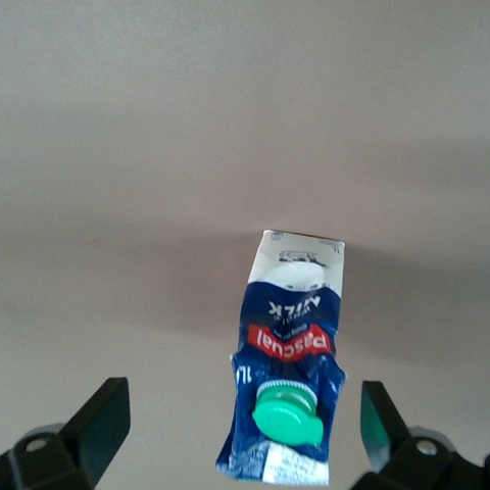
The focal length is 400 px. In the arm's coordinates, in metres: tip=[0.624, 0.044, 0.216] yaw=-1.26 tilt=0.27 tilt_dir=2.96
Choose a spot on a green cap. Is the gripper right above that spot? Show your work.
Green cap: at (285, 412)
Where the gripper would land: (279, 272)
Offset right in the picture: about 0.013 m
Offset up in the picture: about -0.027 m
Picture right, in the arm's axes = (cos(yaw), sin(yaw)) = (cos(-1.26), sin(-1.26)) = (0.306, -0.952)
Picture up, in the arm's axes = (-sin(yaw), cos(yaw)) = (0.952, 0.306)
Move = offset right * picture right + offset up * picture up = 0.013 * (0.306, -0.952) + (-0.027) * (0.952, 0.306) = (-0.022, -0.021) m
Target = tip + move = (0.624, 0.044) + (-0.022, -0.021) = (0.602, 0.023) m
Length of the move = sqrt((-0.022)^2 + (-0.021)^2) = 0.030 m
Lined up (within 0.02 m)? 0.030 >= 0.02, so no
